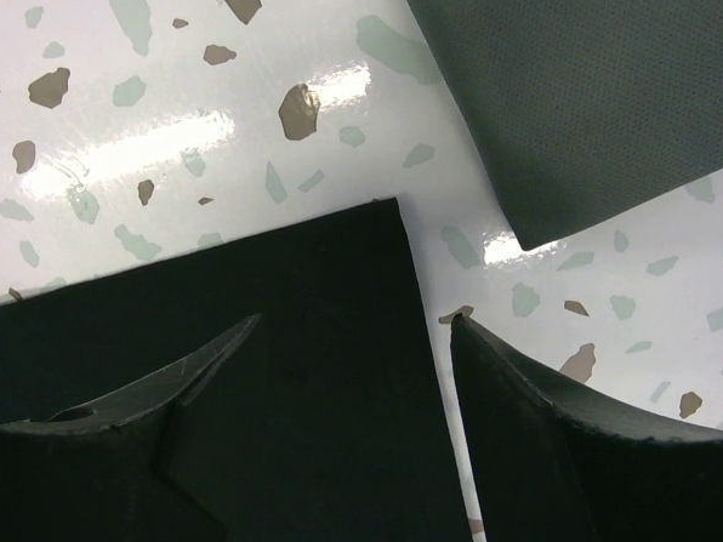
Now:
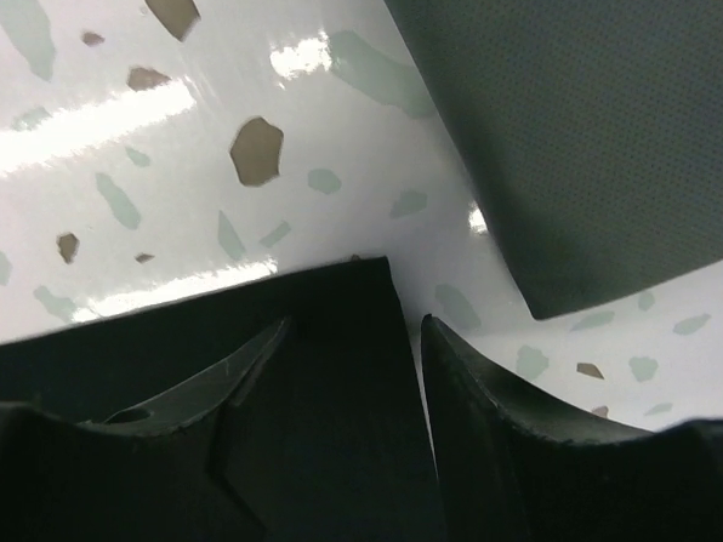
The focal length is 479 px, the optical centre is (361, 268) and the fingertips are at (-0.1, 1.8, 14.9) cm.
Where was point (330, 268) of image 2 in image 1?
[354, 209]
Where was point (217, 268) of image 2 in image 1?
[263, 210]
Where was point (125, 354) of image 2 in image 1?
[182, 287]
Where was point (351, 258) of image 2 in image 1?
[371, 201]
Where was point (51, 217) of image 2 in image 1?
[135, 166]
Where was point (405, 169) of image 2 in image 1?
[417, 125]
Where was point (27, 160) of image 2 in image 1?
[121, 120]
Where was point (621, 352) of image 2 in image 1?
[603, 290]
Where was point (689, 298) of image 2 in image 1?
[658, 241]
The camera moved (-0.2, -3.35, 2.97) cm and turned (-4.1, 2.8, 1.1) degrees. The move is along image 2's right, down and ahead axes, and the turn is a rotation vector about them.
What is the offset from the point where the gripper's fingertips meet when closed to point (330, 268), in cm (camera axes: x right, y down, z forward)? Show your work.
In image 1: (354, 209)
Lens distortion: small
Corrected for the turn = (354, 209) rotated by (4.1, -2.8, -1.1) degrees = (329, 174)
Parallax in y = 174 - 268 = -94 px
Pixels from centre = 174 - 268 = -94 px
Depth = (focal length * move down - pixels from centre * move ahead) / parallax = (479 * (-3.35) - (-94) * 2.97) / (-94) = (-1604.65 - (-279.18)) / (-94) = -1325.47 / (-94) = 14.1 cm
Right of the camera = (x - centre x) * depth / focal length = (330 - 361) * 14.1 / 479 = -0.9 cm
Down from the camera = (y - centre y) * depth / focal length = (268 - 268) * 14.1 / 479 = 0.0 cm
From the fingertips = (right, down, depth) - fingertips = (-0.9, 0.0, 14.1) - (-0.1, 1.8, 14.9) = (-0.8, -1.8, -0.8) cm
Would closing now pinch that exact spot? no
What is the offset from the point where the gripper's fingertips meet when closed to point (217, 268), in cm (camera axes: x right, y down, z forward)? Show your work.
In image 1: (263, 210)
Lens distortion: small
Corrected for the turn = (263, 210) rotated by (4.1, -2.8, -1.1) degrees = (236, 176)
Parallax in y = 176 - 268 = -92 px
Pixels from centre = 176 - 268 = -92 px
Depth = (focal length * move down - pixels from centre * move ahead) / parallax = (479 * (-3.35) - (-92) * 2.97) / (-92) = (-1604.65 - (-273.24)) / (-92) = -1331.41 / (-92) = 14.5 cm
Right of the camera = (x - centre x) * depth / focal length = (217 - 361) * 14.5 / 479 = -4.4 cm
Down from the camera = (y - centre y) * depth / focal length = (268 - 268) * 14.5 / 479 = 0.0 cm
From the fingertips = (right, down, depth) - fingertips = (-4.4, 0.0, 14.5) - (-0.1, 1.8, 14.9) = (-4.3, -1.8, -0.4) cm
Would closing now pinch that exact spot? maybe
